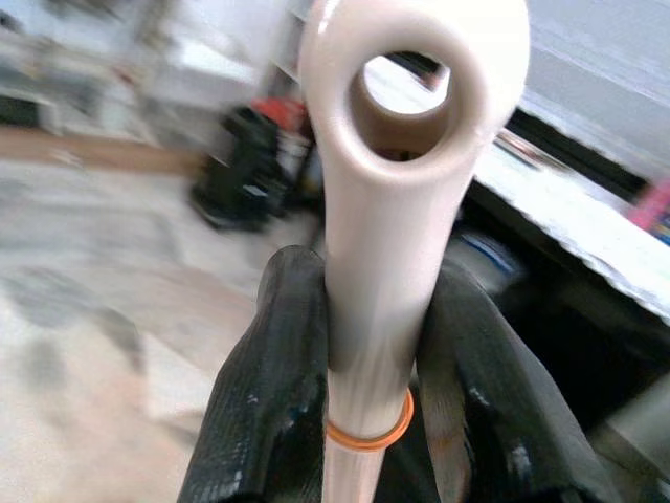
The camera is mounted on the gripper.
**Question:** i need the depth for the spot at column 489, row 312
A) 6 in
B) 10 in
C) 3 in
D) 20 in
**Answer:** C

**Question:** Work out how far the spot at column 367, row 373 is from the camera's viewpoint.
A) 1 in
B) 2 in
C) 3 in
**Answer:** C

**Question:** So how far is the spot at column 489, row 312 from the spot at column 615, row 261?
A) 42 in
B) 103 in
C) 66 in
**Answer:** A

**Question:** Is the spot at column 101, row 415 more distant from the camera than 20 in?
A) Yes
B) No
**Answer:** A

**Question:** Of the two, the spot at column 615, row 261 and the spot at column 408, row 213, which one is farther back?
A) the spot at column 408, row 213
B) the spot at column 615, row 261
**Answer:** B

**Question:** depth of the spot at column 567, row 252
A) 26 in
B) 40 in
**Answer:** B

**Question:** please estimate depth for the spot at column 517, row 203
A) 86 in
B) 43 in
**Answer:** B

